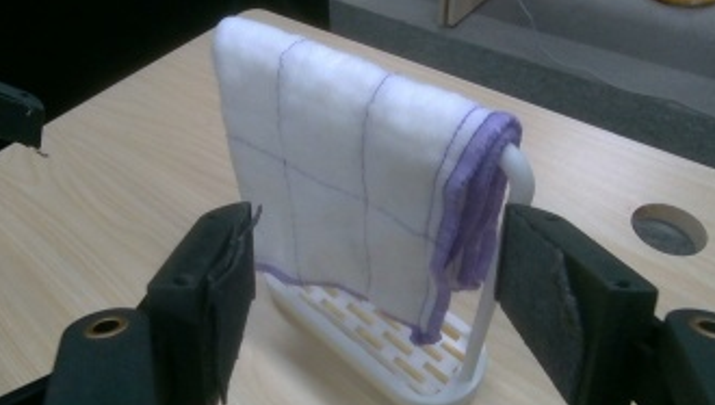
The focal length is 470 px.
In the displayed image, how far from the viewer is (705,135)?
4.395 ft

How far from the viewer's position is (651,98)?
1457 millimetres

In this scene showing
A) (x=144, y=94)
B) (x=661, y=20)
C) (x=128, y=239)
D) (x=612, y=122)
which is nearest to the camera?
(x=128, y=239)

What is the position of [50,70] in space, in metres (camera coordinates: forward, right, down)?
(1.030, -0.698, -0.301)

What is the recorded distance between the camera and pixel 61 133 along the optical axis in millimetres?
477

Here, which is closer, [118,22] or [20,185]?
[20,185]

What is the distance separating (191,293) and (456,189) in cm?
10.7

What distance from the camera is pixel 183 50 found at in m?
0.569

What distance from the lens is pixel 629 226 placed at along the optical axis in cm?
36.3

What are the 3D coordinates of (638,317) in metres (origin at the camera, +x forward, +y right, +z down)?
(0.072, 0.042, 0.017)

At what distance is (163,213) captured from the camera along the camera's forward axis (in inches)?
15.59

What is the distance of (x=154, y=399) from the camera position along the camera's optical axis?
5.0 centimetres

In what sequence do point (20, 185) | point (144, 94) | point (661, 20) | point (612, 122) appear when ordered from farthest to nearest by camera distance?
point (661, 20)
point (612, 122)
point (144, 94)
point (20, 185)

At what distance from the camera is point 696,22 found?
1.718 meters

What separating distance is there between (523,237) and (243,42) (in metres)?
0.145

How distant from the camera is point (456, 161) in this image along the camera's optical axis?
0.152 metres

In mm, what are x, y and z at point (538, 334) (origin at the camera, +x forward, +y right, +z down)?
(90, 34, 25)

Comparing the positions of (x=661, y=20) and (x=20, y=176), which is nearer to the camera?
(x=20, y=176)

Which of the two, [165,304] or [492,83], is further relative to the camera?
[492,83]

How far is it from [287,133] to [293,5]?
143.2 centimetres

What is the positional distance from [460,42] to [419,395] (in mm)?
1644

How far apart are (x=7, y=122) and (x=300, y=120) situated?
5.46 inches

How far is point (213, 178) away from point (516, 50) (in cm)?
149.7
